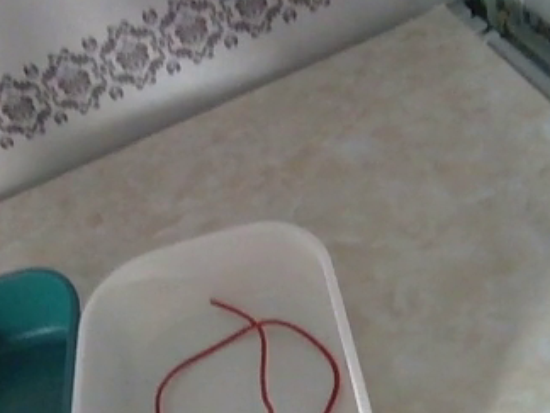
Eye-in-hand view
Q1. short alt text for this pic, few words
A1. Red cord in a white plastic container

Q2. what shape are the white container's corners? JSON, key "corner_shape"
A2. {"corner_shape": "rounded"}

Q3. Is the camera more than 0.3 m away from point <243, 175>? Return JSON.
A3. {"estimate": true}

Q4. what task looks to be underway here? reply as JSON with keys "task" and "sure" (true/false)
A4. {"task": "picking up the red cord from the white container or putting it in", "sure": false}

Q5. please estimate depth for point <533, 77>
Use m. Return JSON.
A5. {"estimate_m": 0.571}

Q6. Guess how far the white tray at pixel <213, 245> is from the lens. Use m. Return JSON.
A6. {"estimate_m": 0.438}

